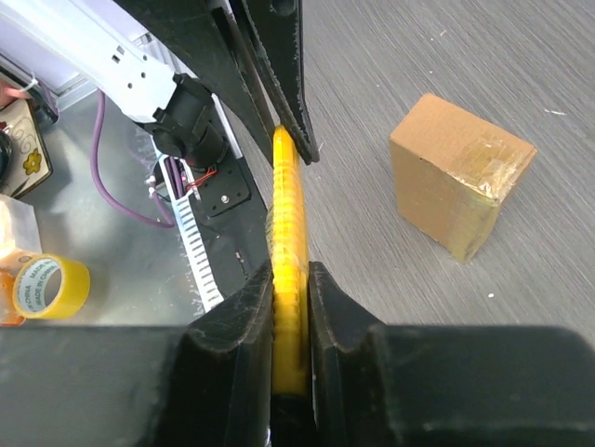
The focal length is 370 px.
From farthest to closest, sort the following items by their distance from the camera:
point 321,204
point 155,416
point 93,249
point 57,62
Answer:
point 57,62 > point 93,249 > point 321,204 > point 155,416

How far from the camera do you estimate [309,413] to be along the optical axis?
3.65 inches

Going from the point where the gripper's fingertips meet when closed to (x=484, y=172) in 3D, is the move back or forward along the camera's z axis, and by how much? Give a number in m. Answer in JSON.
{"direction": "forward", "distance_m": 0.105}

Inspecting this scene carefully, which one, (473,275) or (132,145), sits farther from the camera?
(132,145)

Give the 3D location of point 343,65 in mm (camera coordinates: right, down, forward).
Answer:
(66, -233, 538)

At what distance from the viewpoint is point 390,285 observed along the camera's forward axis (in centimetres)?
42.8

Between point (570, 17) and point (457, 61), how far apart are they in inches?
5.71

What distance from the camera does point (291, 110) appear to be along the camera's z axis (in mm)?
139

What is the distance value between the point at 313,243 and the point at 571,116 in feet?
1.129

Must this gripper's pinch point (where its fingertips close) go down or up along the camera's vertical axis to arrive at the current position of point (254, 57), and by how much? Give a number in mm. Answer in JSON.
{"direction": "up", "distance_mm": 73}

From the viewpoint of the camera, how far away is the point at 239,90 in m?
0.124

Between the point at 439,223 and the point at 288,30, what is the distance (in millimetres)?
298

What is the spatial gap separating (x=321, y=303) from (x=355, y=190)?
39.1 cm

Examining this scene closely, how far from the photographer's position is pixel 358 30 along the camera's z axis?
550 mm

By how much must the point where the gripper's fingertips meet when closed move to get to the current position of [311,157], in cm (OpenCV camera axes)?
(0.9, -4.8, 1.7)

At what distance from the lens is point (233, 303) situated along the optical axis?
95 mm

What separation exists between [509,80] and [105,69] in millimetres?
473

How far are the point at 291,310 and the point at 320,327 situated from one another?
0.031m

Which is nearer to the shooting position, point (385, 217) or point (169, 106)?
point (169, 106)

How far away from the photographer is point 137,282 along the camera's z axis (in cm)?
51.9

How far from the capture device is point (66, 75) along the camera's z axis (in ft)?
2.180

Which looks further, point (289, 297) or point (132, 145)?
point (132, 145)

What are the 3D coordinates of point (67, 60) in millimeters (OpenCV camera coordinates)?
(-215, -150, 334)

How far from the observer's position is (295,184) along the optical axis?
0.138m

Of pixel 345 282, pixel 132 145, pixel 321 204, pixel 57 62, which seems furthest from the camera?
pixel 57 62

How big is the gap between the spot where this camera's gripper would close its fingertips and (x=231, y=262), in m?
0.351

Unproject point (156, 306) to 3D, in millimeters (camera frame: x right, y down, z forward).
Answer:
(-196, 115, 499)
